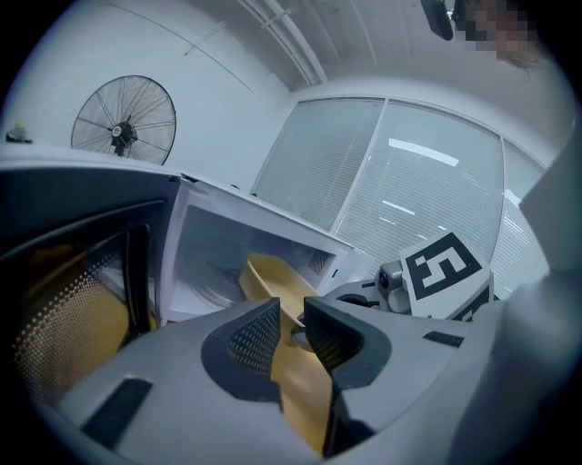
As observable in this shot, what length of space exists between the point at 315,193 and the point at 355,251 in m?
0.889

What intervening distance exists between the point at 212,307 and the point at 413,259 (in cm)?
30.0

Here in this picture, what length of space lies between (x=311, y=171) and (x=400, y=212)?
0.789 meters

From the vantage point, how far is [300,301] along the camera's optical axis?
0.834 feet

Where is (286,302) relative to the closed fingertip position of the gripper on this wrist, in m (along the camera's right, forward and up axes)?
(-0.017, 0.132, -0.083)

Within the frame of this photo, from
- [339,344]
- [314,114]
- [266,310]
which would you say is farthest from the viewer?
[314,114]

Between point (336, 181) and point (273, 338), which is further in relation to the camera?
point (336, 181)

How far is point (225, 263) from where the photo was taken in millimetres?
354

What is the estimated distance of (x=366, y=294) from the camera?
0.134 m

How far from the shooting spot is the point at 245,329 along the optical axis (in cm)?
6.3

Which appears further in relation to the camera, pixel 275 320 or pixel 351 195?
pixel 351 195

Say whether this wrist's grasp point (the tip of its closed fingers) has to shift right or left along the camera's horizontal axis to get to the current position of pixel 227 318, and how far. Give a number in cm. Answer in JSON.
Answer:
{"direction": "left", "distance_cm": 4.5}

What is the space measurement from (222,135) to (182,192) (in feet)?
5.097

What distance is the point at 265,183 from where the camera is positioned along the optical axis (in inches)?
57.41

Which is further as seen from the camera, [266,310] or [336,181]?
[336,181]

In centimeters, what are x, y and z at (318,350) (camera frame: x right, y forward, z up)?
(2.0, 8.2, -8.9)

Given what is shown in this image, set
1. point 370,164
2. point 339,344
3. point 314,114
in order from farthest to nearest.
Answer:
point 314,114
point 370,164
point 339,344

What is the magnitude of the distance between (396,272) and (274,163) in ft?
5.205

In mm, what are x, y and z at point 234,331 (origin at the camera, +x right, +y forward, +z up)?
(-28, 55, -49)

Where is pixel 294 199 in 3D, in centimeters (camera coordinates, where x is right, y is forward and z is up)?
(2.3, 122.1, 28.5)

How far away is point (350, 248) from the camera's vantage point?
295 mm

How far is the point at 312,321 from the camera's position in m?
0.092

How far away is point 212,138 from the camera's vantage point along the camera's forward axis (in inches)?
44.45

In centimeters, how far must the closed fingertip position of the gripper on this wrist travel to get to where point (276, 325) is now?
3.3

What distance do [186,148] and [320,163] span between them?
128.7cm

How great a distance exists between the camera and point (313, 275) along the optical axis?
0.313 meters

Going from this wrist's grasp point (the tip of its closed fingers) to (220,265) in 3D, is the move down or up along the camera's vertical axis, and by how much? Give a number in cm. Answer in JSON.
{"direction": "down", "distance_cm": 4.0}
